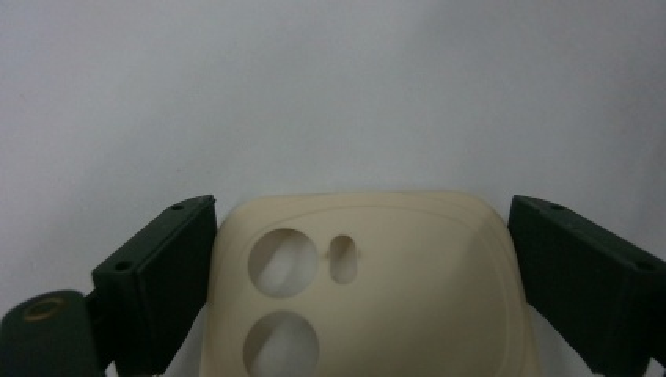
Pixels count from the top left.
1. Estimate the real-world distance between the spot at pixel (211, 208) and the spot at pixel (161, 233). Give it in cm. Tell me briefly.
It's about 1.8 cm.
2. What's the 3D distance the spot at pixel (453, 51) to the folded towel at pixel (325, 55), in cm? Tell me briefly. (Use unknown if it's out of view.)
unknown
3. Compute the norm of the vector from the spot at pixel (222, 314) to the cream-coloured soft plastic phone case at pixel (369, 289). Give it in cm. Tell me briefly. (Use unknown if it's out of view.)
Roughly 3.6 cm.
